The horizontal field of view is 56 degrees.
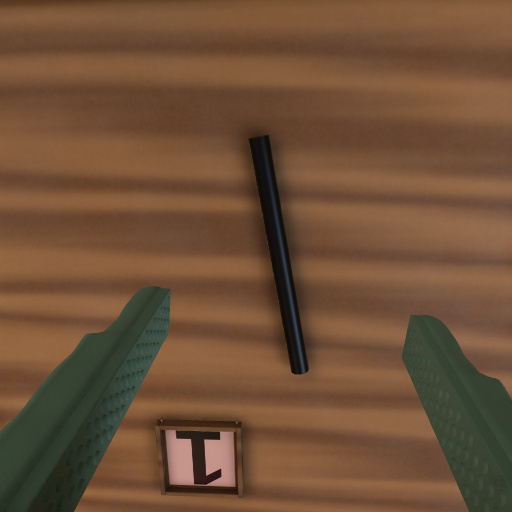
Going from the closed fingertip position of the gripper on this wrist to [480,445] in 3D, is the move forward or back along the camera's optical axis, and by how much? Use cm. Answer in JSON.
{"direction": "back", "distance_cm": 6.5}

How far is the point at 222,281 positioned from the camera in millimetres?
306

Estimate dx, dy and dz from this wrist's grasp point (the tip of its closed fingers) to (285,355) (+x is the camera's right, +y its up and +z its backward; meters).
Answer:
(0.009, -0.043, -0.152)

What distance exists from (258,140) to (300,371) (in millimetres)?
146

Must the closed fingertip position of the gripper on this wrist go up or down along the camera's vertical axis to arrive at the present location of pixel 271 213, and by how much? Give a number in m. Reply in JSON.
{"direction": "up", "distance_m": 0.048}

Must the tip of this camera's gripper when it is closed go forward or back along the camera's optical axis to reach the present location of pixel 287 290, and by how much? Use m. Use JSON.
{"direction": "forward", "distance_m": 0.126}

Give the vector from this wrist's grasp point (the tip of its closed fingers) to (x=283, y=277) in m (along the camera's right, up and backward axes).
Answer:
(0.006, 0.010, -0.123)

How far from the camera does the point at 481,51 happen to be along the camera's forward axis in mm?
256

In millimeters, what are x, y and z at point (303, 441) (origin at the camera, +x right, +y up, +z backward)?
(33, -130, -338)

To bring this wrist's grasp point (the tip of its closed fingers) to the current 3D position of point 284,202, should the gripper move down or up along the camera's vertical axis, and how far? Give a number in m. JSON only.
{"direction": "up", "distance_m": 0.055}

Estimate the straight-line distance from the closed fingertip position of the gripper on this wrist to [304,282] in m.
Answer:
0.138

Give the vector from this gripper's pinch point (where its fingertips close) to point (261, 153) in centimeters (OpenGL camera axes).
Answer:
(-0.8, 8.0, -10.2)

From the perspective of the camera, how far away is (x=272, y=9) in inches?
10.15

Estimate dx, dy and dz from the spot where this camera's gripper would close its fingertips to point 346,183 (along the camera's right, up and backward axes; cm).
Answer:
(4.2, 6.6, -11.6)

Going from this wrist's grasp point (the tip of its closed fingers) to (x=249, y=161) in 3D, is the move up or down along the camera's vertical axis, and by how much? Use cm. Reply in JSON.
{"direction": "up", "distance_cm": 7.8}

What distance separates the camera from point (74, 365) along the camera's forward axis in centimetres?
11.3

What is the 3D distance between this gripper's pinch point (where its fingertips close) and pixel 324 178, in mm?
138

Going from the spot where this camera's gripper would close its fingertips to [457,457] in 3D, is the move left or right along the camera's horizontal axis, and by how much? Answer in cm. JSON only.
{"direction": "right", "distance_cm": 3.6}

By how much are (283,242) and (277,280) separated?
0.079 feet
